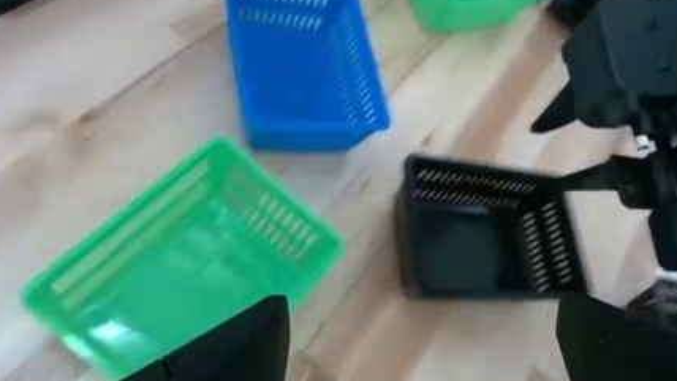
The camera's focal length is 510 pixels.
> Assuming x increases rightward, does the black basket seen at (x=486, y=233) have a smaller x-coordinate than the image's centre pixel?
no
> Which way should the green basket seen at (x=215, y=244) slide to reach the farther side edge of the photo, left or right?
right
